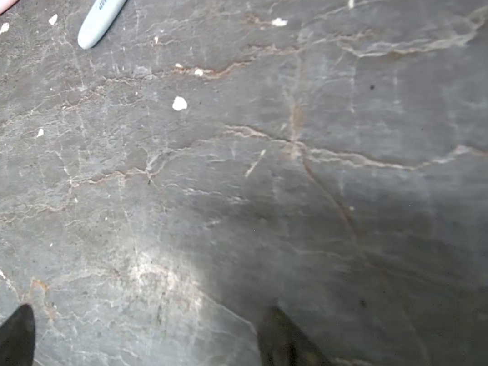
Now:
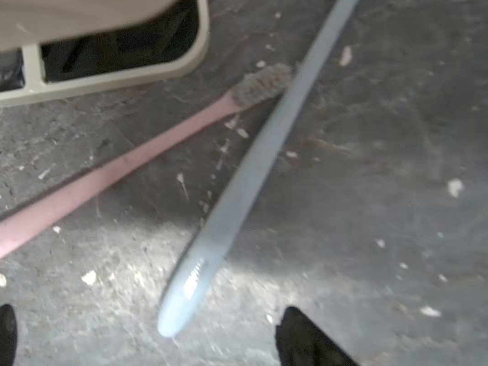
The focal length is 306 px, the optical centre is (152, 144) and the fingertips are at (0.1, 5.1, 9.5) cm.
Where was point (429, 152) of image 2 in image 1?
out of view
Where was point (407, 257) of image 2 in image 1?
out of view
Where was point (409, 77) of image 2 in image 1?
out of view
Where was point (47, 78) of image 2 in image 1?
out of view
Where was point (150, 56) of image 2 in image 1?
out of view
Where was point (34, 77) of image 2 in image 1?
out of view
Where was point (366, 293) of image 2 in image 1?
[230, 10]
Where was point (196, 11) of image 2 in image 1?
out of view
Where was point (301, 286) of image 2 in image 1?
[183, 10]
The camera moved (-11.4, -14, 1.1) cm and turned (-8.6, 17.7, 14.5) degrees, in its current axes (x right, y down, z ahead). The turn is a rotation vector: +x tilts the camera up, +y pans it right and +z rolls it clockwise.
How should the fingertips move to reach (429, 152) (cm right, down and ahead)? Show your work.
Match in image 1: out of view, so can't triangulate
Depth by eye ~ 11.7 cm
Right of the camera = (x - centre x) * depth / focal length = (429 - 152) * 11.7 / 306 = 10.6 cm
Down from the camera = (y - centre y) * depth / focal length = (152 - 144) * 11.7 / 306 = 0.3 cm
Offset = (right, down, depth) - fingertips = (10.6, 0.3, 11.7) - (0.1, 5.1, 9.5) = (10.5, -4.8, 2.2) cm
Would closing now pinch that exact spot? no
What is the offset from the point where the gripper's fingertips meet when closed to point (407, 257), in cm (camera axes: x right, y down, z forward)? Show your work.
Match in image 1: out of view, so can't triangulate
Depth by eye ~ 12.2 cm
Right of the camera ~ 10.2 cm
Down from the camera ~ 4.2 cm
Offset = (right, down, depth) - fingertips = (10.2, 4.2, 12.2) - (0.1, 5.1, 9.5) = (10.1, -0.9, 2.7) cm
Would closing now pinch that exact spot? no
